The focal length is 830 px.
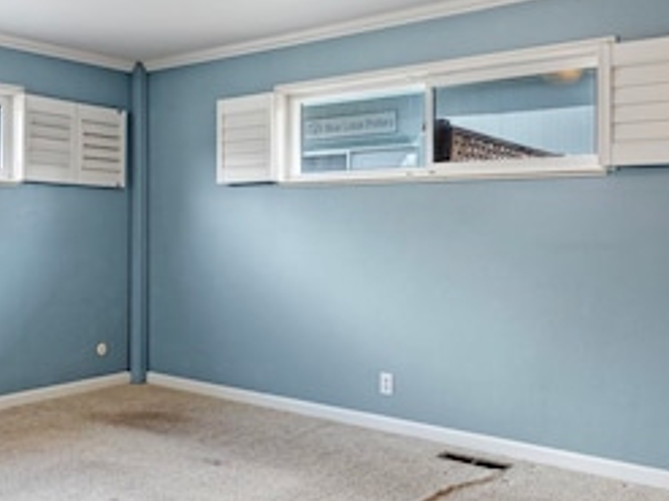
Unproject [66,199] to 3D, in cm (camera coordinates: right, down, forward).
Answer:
(-181, -35, 537)

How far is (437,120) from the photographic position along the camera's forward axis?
15.6ft

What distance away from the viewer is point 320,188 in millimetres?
5084

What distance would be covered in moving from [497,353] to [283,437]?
1.21 meters

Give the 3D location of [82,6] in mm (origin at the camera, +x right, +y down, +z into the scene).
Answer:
(-1370, -1329, 4307)

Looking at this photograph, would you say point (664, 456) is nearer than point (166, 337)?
Yes

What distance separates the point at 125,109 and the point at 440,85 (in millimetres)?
2343

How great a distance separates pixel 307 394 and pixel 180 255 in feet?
4.43

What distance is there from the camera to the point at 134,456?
4101 mm

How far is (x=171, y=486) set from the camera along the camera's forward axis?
368 cm

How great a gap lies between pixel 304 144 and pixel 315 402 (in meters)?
1.60

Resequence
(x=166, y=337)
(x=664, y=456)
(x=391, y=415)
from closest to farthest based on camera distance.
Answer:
1. (x=664, y=456)
2. (x=391, y=415)
3. (x=166, y=337)

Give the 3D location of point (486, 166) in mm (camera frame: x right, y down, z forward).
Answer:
(760, -445, 4527)

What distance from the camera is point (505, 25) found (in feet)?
14.7

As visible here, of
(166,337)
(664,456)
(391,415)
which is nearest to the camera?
(664,456)

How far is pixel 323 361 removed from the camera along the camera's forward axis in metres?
5.09

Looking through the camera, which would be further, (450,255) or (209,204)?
(209,204)

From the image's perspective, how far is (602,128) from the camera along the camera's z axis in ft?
13.6

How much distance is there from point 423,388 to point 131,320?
2271mm

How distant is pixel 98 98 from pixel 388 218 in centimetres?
226

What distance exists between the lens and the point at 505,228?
4484mm

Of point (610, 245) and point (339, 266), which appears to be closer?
point (610, 245)

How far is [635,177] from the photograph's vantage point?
163 inches
